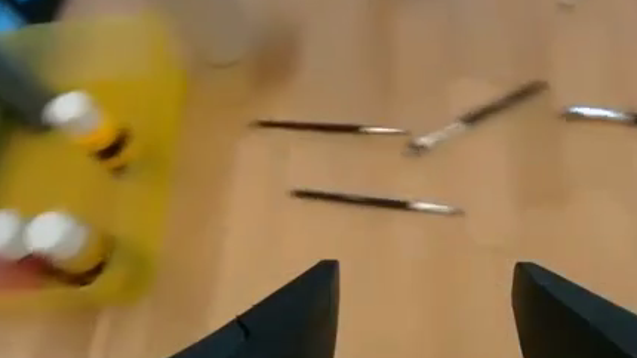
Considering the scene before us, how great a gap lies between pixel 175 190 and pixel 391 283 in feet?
0.68

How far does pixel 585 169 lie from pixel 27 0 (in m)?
0.62

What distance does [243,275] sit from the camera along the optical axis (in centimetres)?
38.7

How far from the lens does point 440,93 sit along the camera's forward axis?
0.42m

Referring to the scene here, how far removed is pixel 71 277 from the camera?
359 mm

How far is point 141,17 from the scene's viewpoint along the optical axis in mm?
450

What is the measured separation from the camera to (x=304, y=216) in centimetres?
39.9

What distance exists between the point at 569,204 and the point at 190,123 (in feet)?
1.12

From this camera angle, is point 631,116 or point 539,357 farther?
point 631,116

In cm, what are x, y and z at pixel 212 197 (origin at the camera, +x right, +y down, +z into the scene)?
(-8.9, 1.6, 42.7)

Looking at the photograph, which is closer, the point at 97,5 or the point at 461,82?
the point at 461,82

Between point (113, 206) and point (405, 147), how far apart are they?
0.26 m

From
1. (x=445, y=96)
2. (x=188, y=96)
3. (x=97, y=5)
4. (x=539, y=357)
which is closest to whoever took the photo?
(x=539, y=357)

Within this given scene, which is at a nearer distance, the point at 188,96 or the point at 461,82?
the point at 461,82

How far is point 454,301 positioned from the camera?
0.34m

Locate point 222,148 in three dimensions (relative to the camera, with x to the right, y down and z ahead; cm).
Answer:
(-8.4, -2.7, 44.9)

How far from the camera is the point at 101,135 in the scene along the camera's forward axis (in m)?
0.39

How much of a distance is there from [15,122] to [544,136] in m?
0.50

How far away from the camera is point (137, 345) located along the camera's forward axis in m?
0.38

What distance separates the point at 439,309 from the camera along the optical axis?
339 mm

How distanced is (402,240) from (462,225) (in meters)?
0.05

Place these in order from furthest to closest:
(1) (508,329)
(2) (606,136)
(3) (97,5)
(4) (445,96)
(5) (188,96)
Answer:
(3) (97,5)
(5) (188,96)
(4) (445,96)
(2) (606,136)
(1) (508,329)

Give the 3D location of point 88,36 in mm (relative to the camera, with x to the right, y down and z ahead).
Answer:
(-210, -132, 477)
